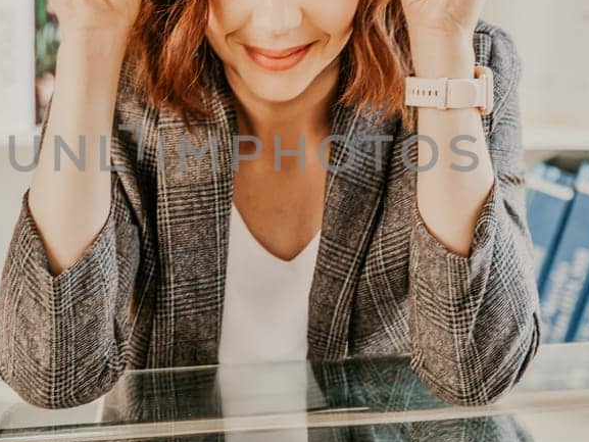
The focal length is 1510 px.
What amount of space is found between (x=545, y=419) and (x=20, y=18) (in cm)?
127

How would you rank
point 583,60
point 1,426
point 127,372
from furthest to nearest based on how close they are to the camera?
point 583,60, point 127,372, point 1,426

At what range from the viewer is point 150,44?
1391 mm

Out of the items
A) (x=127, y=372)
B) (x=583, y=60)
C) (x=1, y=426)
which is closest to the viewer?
(x=1, y=426)

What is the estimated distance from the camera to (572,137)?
2.19 m

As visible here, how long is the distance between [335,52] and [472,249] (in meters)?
0.23

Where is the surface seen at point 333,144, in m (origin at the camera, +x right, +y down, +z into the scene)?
(0.04, -0.07, 1.41)

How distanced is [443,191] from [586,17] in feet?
3.33

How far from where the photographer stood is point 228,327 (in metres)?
1.46

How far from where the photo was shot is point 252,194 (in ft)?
4.87

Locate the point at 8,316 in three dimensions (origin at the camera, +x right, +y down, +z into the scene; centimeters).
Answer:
(-25, 8, 131)

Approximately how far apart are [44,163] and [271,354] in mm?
311

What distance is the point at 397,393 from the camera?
1217mm

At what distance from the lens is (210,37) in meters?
1.38

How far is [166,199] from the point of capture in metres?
1.40

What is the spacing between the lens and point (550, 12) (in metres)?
2.25

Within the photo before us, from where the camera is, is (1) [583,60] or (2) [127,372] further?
(1) [583,60]

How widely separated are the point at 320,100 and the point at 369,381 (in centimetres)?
32

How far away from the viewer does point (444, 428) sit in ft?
3.65

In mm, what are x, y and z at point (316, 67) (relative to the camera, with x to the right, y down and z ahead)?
(20, -140, 1373)

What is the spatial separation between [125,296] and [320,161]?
236 millimetres

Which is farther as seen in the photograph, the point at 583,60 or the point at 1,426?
the point at 583,60

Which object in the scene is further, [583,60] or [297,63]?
[583,60]
